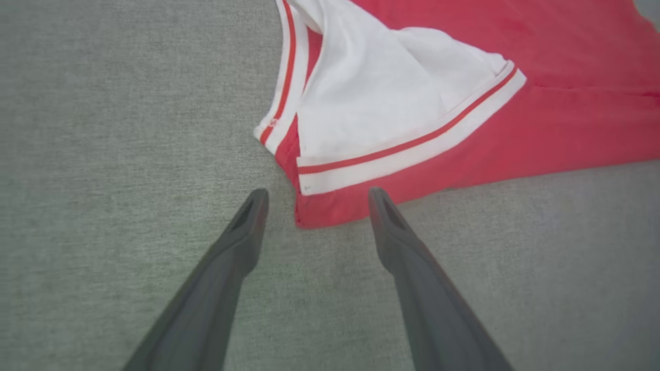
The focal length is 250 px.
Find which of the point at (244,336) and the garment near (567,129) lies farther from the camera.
the garment near (567,129)
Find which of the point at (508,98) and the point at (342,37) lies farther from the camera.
the point at (508,98)
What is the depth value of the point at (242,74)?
around 148 mm
